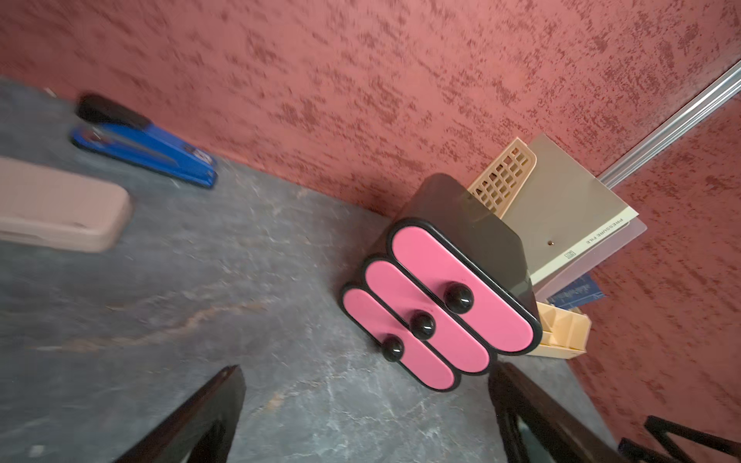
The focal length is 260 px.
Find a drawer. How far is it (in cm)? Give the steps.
Pixel: (430, 262)
Edges: (397, 232), (525, 348)
Apparent size = sqrt((525 - 397)**2 + (348 - 232)**2) = 173 px
True size ~ 17.7 cm
Distance = focal length * true size / apparent size = 260 * 17.7 / 173 = 26.6 cm
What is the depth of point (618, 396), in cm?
59.9
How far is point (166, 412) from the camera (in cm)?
21.4
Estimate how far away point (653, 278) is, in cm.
59.8
